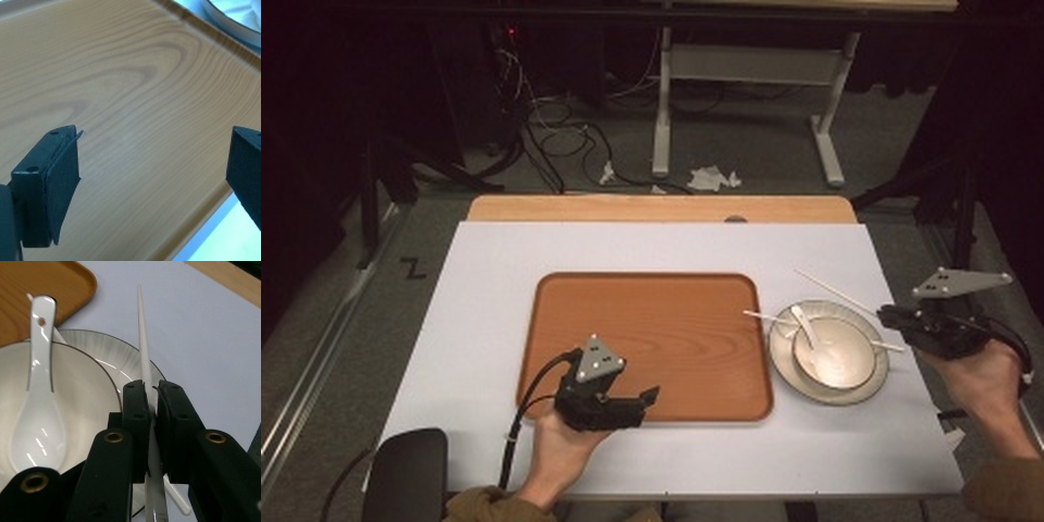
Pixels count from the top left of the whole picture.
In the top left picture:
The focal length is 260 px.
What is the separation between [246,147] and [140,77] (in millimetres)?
151

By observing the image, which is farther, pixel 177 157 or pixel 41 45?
pixel 41 45

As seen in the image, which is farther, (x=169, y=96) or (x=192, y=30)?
(x=192, y=30)

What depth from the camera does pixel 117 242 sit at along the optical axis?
14.9 cm

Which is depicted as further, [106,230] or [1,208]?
[106,230]

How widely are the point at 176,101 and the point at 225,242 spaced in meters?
0.11

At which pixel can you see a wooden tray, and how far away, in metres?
(23, 78), 0.210 metres

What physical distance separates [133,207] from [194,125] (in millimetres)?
84

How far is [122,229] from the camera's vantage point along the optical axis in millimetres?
153

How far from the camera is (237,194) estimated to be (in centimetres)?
9.8

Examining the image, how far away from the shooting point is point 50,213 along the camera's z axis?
2.87 inches

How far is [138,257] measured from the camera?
0.477 ft

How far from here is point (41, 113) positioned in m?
0.19

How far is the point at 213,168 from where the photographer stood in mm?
186

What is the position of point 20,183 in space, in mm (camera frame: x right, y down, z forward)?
(-29, 14, 69)

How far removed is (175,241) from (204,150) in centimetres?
7.1

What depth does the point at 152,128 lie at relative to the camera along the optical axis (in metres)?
0.20

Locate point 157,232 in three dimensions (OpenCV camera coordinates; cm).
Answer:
(1.6, 6.1, 15.5)
